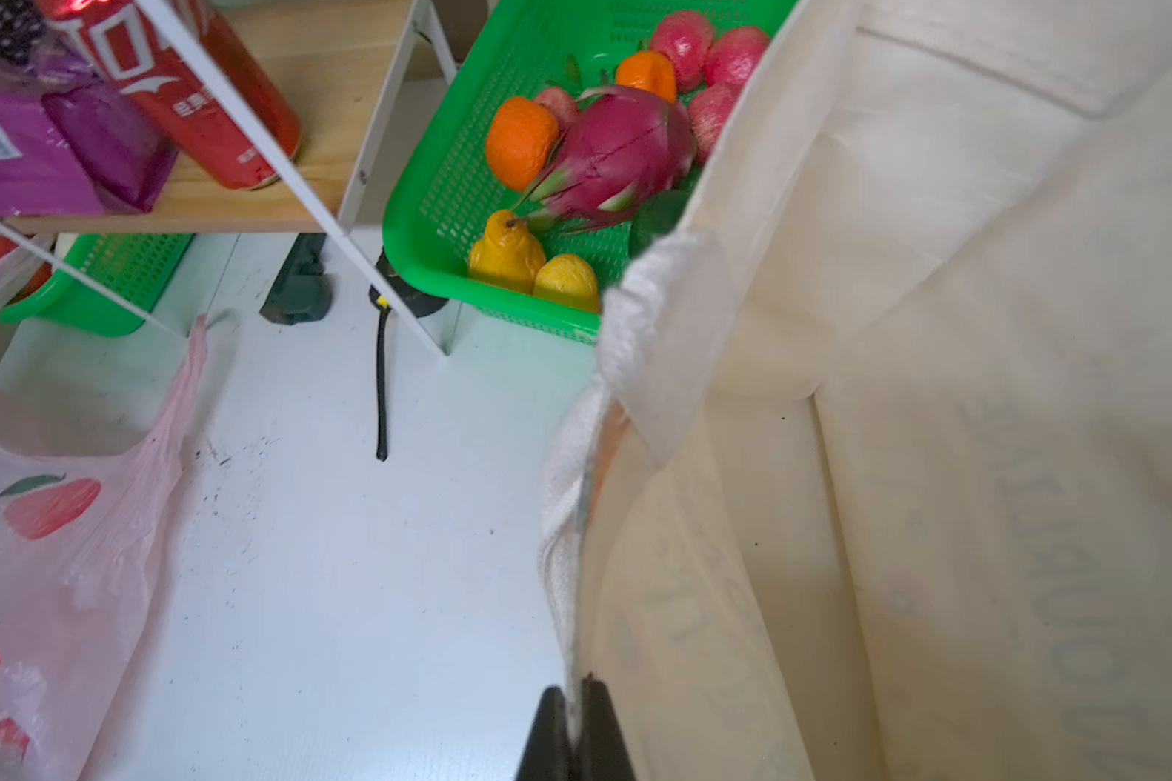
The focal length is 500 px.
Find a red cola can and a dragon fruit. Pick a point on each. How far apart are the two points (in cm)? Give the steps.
Red cola can: at (108, 31), depth ~ 22.6 cm
Dragon fruit: at (627, 149), depth ~ 38.1 cm
Difference in the image plane ~ 25.4 cm
Depth difference = 38.1 - 22.6 = 15.5 cm
Distance = sqrt(difference in the image plane**2 + depth difference**2) = sqrt(25.4**2 + 15.5**2) = 29.8 cm
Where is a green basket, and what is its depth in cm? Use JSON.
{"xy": [128, 263], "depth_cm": 49.4}
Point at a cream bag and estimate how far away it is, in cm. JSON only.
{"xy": [815, 605], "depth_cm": 29.3}
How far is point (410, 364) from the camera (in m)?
0.45
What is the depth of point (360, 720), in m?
0.35
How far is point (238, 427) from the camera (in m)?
0.46
